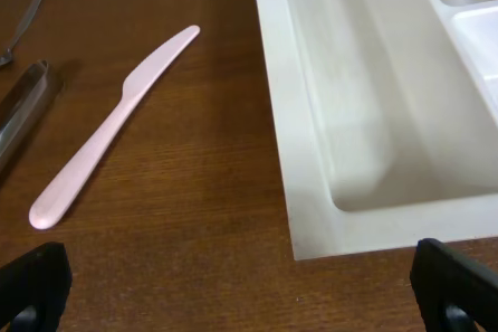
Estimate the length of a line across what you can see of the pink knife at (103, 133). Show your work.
True span ≈ 16.4 cm
Opposite edges: (34, 227), (178, 33)
Span in the image = sqrt((178 - 34)^2 + (227 - 33)^2) = 242 px
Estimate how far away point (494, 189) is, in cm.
15.9
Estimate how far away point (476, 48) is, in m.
0.199
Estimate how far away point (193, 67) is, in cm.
26.1
